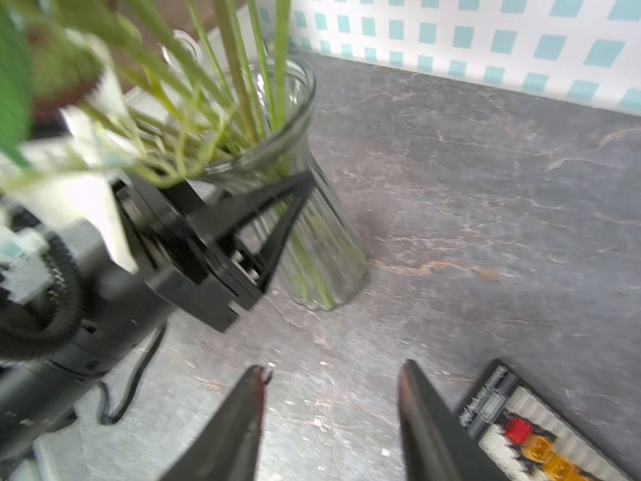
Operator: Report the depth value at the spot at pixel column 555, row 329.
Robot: About 247 mm
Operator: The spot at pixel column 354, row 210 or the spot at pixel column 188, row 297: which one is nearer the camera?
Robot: The spot at pixel column 188, row 297
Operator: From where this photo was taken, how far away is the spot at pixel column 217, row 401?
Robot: About 296 mm
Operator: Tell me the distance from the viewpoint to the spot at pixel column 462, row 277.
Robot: About 291 mm
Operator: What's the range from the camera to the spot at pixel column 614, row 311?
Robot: About 242 mm
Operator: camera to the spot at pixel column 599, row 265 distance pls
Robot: About 261 mm
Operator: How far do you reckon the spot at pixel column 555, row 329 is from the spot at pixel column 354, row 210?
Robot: About 242 mm
